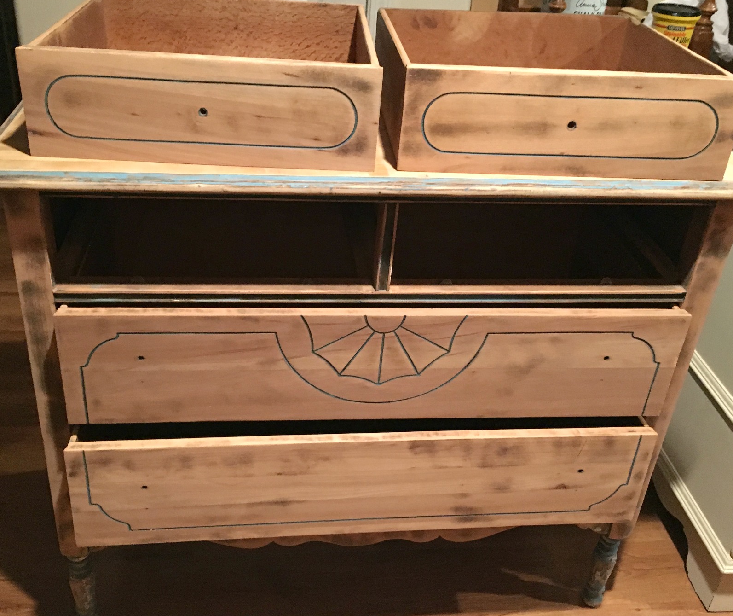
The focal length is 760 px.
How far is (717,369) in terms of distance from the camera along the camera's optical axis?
4.61ft

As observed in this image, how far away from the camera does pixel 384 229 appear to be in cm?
92

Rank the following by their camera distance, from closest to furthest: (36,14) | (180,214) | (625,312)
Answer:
(625,312) → (180,214) → (36,14)

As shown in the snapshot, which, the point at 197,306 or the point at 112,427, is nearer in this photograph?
the point at 197,306

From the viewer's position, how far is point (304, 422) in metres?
1.18

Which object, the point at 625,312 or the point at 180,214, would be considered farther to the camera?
the point at 180,214

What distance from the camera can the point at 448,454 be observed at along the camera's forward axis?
3.58ft

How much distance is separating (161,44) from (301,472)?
680mm

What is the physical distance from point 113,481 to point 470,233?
0.70m

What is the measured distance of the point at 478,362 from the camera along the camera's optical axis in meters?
1.03

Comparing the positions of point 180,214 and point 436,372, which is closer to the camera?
point 436,372

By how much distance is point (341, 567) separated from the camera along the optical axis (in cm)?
141

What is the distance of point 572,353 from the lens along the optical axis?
41.0 inches

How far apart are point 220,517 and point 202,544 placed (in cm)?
39

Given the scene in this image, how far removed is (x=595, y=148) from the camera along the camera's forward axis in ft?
3.04

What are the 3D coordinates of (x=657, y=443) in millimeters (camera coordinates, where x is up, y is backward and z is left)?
(-210, -1184, -451)

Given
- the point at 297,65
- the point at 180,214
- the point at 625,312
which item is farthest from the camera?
the point at 180,214

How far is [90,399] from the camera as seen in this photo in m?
0.99

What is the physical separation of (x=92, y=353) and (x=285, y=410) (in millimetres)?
261

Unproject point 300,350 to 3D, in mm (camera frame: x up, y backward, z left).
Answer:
(-55, -990, 86)

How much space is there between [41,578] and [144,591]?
0.18 meters

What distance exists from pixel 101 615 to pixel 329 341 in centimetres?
70

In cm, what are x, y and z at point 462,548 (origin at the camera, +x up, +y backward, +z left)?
(-46, -147, -18)
